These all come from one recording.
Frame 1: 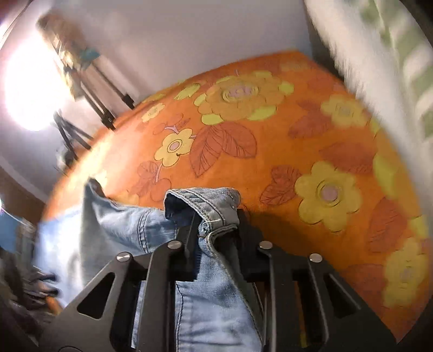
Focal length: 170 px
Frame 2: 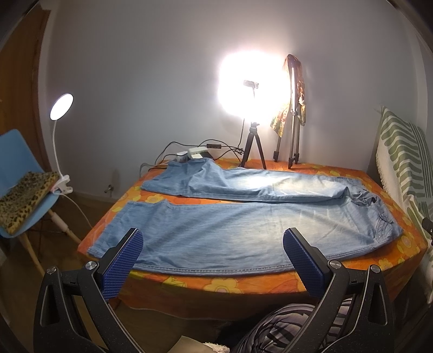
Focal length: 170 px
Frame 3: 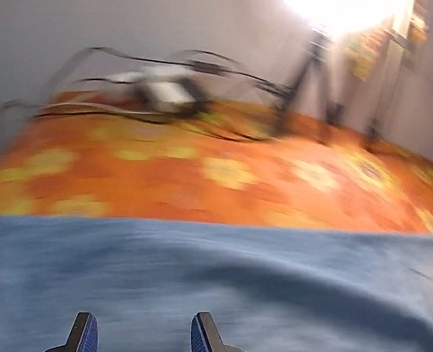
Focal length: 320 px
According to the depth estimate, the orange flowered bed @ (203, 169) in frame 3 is 428 mm from the camera.
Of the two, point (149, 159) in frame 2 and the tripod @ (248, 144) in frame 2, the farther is point (149, 159) in frame 2.
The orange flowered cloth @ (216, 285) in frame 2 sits 253 mm from the camera.
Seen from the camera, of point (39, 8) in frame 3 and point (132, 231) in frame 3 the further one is point (39, 8) in frame 3.
